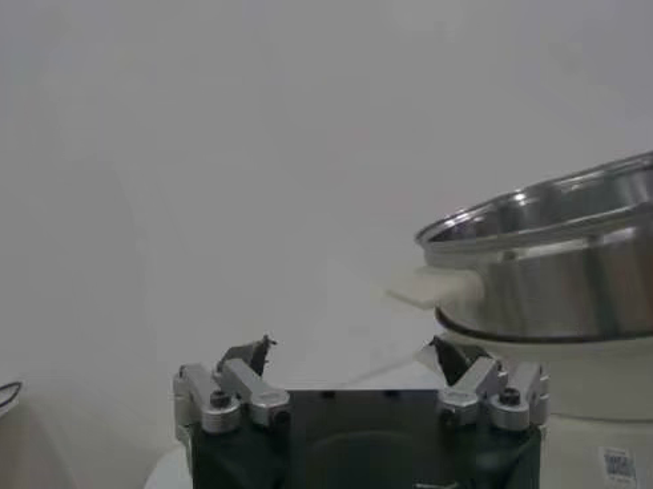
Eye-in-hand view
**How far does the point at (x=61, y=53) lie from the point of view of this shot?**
602 millimetres

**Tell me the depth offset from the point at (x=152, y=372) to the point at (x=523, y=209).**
-187 millimetres

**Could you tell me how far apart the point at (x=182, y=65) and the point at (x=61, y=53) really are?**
164 millimetres

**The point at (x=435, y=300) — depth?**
307 millimetres

